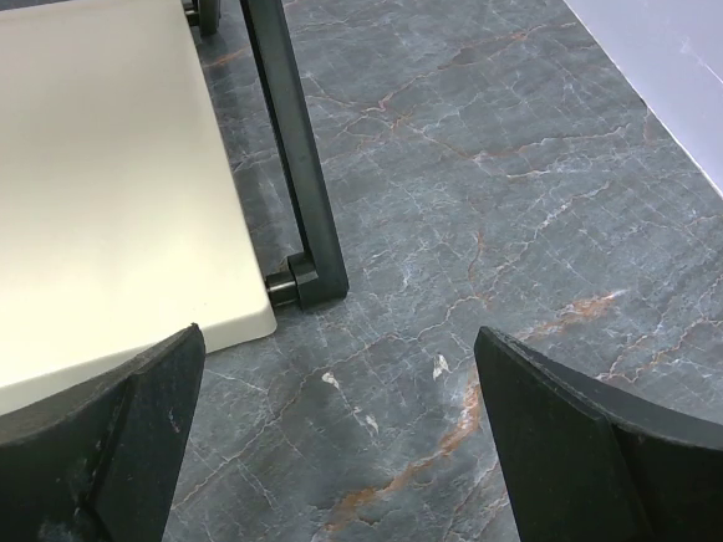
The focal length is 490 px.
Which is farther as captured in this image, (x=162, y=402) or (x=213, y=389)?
(x=213, y=389)

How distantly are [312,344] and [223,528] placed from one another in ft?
0.26

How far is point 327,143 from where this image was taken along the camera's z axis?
0.907 feet

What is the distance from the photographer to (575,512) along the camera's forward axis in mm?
89

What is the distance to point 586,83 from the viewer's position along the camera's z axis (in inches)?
12.47

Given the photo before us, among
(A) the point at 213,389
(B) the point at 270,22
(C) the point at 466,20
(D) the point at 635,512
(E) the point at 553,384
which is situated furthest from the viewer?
(C) the point at 466,20

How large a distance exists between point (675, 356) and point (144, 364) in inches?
8.76

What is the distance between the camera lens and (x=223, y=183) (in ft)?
0.74

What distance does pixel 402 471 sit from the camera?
190 mm

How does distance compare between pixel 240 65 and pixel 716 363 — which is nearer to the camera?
pixel 716 363

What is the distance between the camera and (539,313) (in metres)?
0.23

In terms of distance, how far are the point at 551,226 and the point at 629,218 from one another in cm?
4.4

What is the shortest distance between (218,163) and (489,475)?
0.18 metres

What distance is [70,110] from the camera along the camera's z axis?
24.6 cm

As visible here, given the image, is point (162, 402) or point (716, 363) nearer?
point (162, 402)

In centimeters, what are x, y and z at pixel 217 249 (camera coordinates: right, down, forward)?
(-6.2, -0.9, 20.7)

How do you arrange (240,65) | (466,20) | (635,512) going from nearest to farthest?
(635,512) < (240,65) < (466,20)

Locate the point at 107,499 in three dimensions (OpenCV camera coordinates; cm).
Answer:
(-4.7, 4.3, 8.8)

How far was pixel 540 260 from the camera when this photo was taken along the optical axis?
0.802 feet

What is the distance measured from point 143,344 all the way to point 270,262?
72 millimetres

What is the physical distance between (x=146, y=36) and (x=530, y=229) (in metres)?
0.24

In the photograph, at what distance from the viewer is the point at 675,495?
0.206 feet

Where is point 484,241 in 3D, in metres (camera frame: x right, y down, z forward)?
(0.062, -0.015, 0.248)
